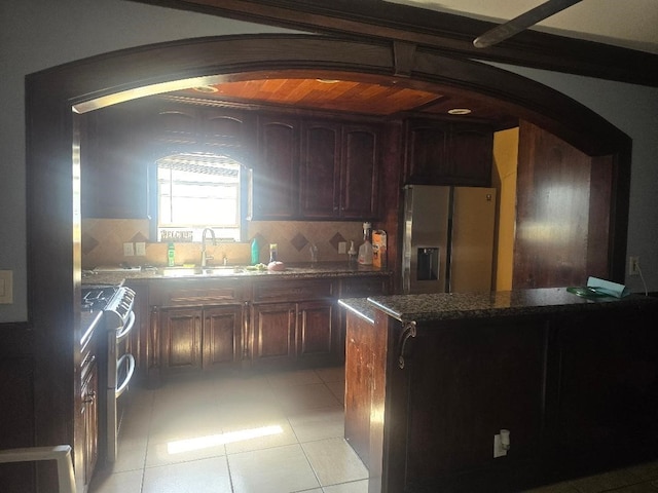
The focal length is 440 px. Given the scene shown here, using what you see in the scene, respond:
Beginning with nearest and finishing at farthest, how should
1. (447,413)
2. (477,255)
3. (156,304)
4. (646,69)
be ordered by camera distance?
(447,413) < (646,69) < (156,304) < (477,255)

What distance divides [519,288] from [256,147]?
2505mm

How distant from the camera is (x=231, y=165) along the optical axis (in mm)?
4211

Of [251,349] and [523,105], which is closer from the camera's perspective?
[523,105]

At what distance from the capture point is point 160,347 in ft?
11.5

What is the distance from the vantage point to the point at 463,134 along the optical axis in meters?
4.34

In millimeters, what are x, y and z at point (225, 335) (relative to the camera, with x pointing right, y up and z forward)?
(-874, -752, 3703)

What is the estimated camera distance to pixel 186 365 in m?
3.61

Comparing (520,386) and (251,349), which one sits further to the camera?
(251,349)

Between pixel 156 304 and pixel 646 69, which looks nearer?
pixel 646 69

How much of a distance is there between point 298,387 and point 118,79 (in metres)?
2.72

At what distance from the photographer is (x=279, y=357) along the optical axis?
3898 mm

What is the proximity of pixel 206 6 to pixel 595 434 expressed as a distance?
2881 mm

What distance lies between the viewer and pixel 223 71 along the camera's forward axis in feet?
5.74

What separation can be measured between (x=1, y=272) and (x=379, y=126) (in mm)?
3525

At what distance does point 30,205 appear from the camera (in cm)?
152

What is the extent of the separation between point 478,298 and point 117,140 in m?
3.01

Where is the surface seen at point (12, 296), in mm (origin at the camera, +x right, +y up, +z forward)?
(-1105, -174, 1531)

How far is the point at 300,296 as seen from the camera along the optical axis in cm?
389

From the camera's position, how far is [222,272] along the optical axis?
3768 mm

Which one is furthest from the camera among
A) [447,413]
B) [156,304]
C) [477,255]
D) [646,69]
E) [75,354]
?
[477,255]

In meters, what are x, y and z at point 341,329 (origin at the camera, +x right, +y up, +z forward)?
(0.12, -0.77, 4.07)

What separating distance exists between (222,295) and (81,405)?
5.99 ft
